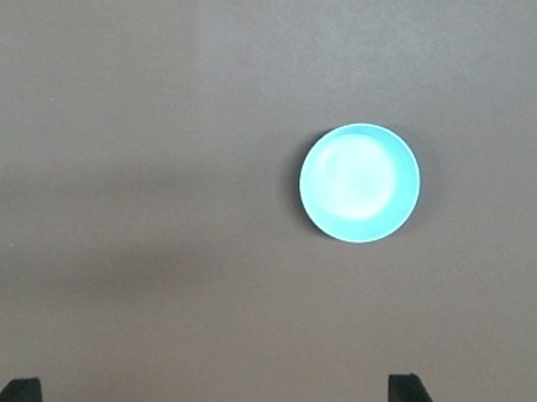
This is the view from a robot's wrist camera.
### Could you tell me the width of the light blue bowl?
12.3 cm.

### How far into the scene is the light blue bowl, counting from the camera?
62.2 cm.

